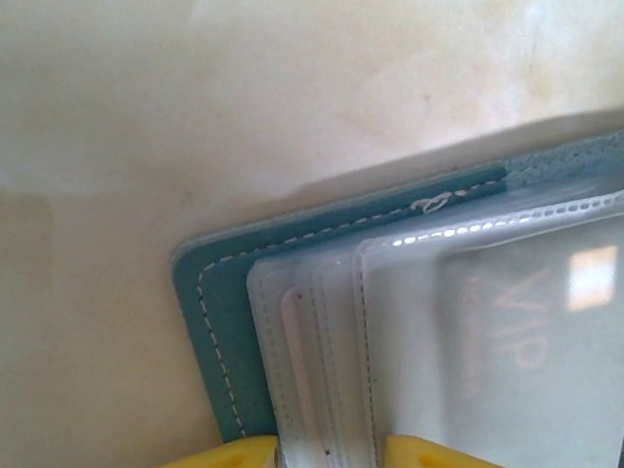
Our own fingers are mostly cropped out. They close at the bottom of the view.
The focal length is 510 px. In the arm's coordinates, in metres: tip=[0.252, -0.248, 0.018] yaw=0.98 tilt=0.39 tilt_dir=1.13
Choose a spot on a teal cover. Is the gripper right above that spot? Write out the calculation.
Teal cover: pixel (216, 333)
Going straight down, the gripper lands at: (331, 458)
Error right in the image ≈ -0.018 m
Error up in the image ≈ 0.029 m
Image right, in the arm's axes = (cos(yaw), sin(yaw)) = (cos(0.98), sin(0.98)) = (0.557, 0.830)
Image up, in the arm's axes = (-sin(yaw), cos(yaw)) = (-0.830, 0.557)
Move = error right * image right + error up * image up = -0.018 * (0.557, 0.830) + 0.029 * (-0.830, 0.557) = (-0.034, 0.001) m
Target = tip + move = (0.252, -0.248) + (-0.034, 0.001) = (0.218, -0.247) m
Length of the move = sqrt((-0.034)^2 + 0.001^2) = 0.034 m
Lined up (within 0.02 m)? 0.034 >= 0.02, so no
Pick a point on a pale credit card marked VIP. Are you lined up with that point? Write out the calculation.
Pale credit card marked VIP: pixel (531, 346)
Going straight down, the gripper lands at: (331, 458)
Error right in the image ≈ 0.035 m
Error up in the image ≈ 0.021 m
Image right, in the arm's axes = (cos(yaw), sin(yaw)) = (cos(0.98), sin(0.98)) = (0.557, 0.830)
Image up, in the arm's axes = (-sin(yaw), cos(yaw)) = (-0.830, 0.557)
Move = error right * image right + error up * image up = 0.035 * (0.557, 0.830) + 0.021 * (-0.830, 0.557) = (0.002, 0.041) m
Target = tip + move = (0.252, -0.248) + (0.002, 0.041) = (0.254, -0.207) m
Length of the move = sqrt(0.002^2 + 0.041^2) = 0.041 m
Lined up (within 0.02 m)? 0.041 >= 0.02, so no
